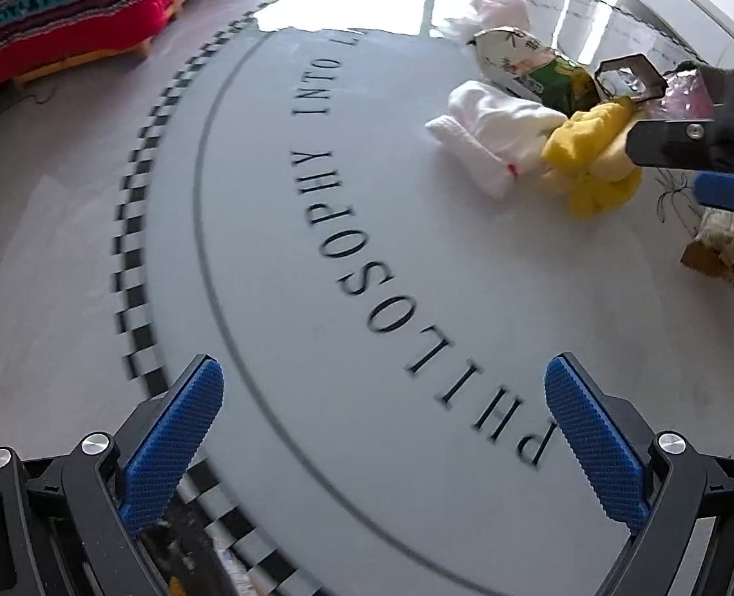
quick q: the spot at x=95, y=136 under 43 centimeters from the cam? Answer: no
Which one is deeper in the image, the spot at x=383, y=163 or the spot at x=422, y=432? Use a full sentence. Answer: In this photo, of the spot at x=422, y=432 and the spot at x=383, y=163, the more distant one is the spot at x=383, y=163.
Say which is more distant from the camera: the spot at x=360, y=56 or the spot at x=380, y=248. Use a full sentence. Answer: In terms of distance to the camera, between the spot at x=360, y=56 and the spot at x=380, y=248 the larger belongs to the spot at x=360, y=56.
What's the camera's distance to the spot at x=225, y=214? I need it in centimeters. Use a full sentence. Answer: The z-distance from the camera to the spot at x=225, y=214 is 20.3 centimeters.
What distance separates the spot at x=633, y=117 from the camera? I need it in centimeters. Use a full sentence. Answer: The depth at the spot at x=633, y=117 is 19.3 centimeters.
